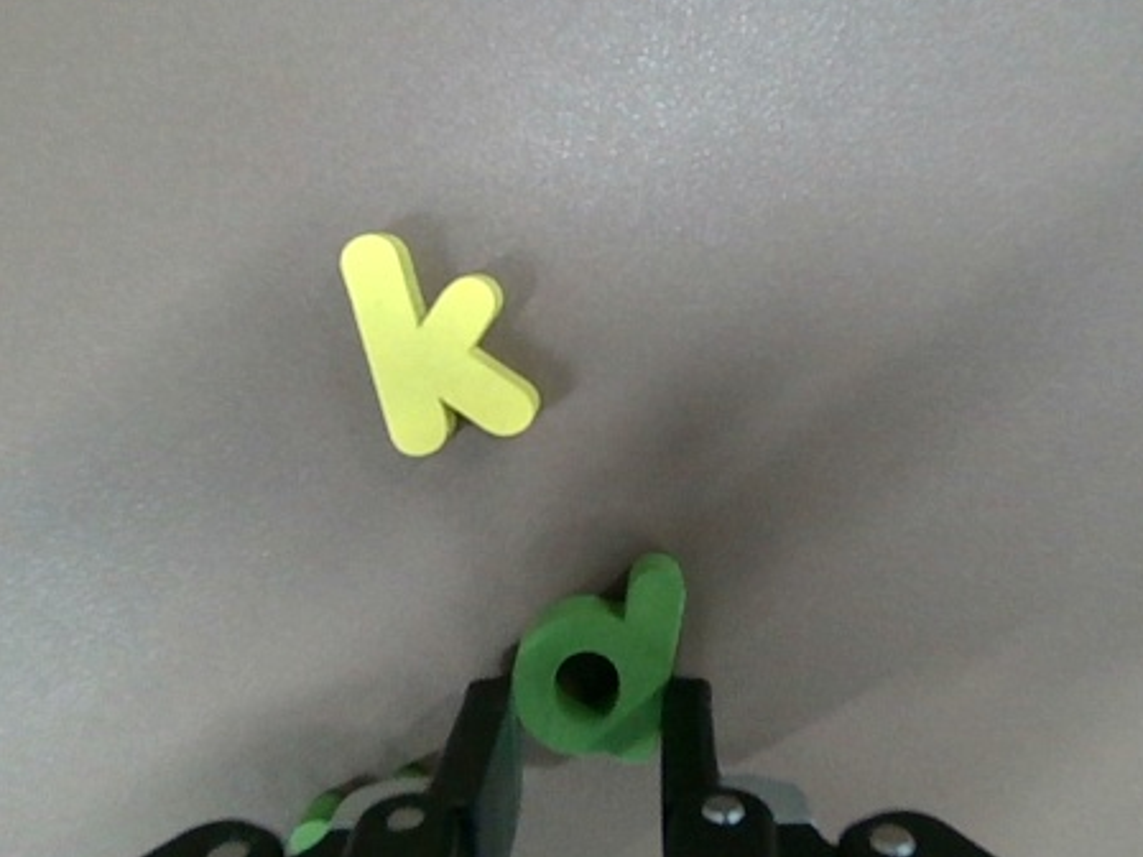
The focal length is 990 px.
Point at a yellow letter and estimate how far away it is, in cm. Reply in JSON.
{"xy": [429, 345], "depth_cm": 14.4}
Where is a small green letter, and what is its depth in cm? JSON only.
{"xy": [593, 672], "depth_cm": 15.6}
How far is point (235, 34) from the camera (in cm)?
14.4
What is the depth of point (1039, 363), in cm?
15.1
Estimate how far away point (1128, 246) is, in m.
0.149
